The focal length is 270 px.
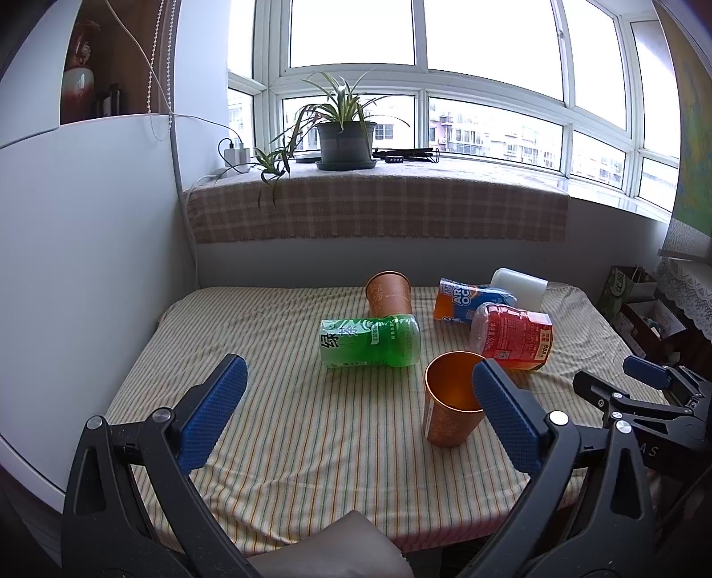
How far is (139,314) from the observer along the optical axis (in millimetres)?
405

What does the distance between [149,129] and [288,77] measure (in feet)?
2.797

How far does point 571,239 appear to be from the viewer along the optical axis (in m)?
0.555

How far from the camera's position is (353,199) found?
1.752 feet

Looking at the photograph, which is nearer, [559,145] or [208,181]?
[208,181]

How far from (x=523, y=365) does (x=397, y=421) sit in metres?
0.169

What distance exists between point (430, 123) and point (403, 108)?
5.69 inches

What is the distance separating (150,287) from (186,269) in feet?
0.453

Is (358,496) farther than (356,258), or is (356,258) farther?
(356,258)

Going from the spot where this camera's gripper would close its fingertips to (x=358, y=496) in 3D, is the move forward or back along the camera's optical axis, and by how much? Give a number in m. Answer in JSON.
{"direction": "forward", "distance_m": 0.059}

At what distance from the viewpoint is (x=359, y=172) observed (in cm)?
53.4

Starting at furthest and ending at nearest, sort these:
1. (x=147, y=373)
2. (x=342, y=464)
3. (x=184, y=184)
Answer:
1. (x=184, y=184)
2. (x=147, y=373)
3. (x=342, y=464)

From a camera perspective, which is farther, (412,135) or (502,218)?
(412,135)

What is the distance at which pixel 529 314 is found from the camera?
0.951 ft

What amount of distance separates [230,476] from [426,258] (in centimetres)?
53.7

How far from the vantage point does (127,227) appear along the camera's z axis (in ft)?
1.205

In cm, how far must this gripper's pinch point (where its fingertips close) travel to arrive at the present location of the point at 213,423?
7.5

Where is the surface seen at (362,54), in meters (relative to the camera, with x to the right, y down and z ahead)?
(0.027, -1.040, 0.929)

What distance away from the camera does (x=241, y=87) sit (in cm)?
78.9

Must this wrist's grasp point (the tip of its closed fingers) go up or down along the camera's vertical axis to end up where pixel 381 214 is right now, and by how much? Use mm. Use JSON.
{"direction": "up", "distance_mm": 174}

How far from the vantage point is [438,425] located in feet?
0.697

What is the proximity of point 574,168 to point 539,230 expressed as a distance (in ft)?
3.802

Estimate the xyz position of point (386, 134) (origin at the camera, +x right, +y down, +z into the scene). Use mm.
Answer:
(139, -698, 1160)

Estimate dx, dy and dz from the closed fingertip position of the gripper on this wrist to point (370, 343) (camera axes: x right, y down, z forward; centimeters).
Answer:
(1.6, 3.6, 17.7)

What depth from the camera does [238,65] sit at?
767mm

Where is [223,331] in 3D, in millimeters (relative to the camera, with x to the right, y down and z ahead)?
(-212, 77, 394)

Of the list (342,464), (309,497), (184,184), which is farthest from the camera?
(184,184)
